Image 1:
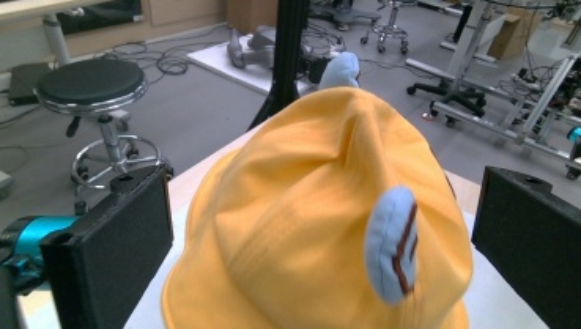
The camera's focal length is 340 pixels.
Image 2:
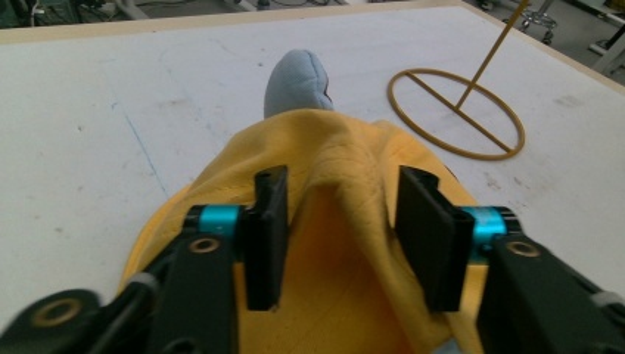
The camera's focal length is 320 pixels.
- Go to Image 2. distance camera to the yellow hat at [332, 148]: 0.12m
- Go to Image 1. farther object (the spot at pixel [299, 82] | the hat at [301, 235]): The spot at pixel [299, 82]
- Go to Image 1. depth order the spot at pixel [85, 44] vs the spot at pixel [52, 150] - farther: The spot at pixel [85, 44]
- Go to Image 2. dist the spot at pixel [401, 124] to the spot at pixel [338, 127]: 0.21m
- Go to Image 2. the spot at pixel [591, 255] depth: 0.26m
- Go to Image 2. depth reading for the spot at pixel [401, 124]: 0.32m
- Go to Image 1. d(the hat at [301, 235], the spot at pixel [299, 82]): 2.13m
